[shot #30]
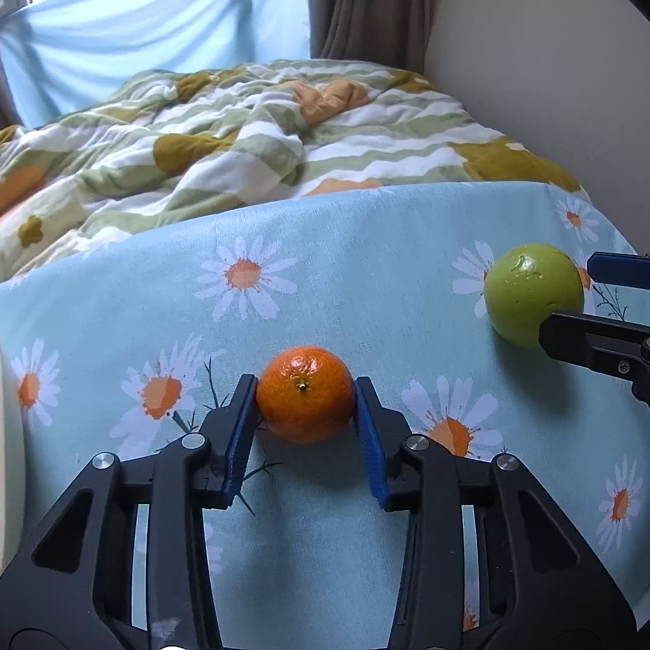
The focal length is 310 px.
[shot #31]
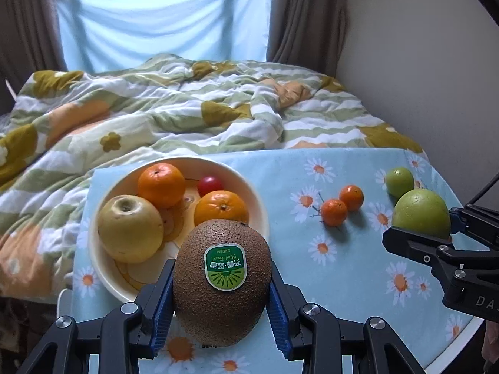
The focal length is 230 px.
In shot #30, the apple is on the right.
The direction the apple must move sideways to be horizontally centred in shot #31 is right.
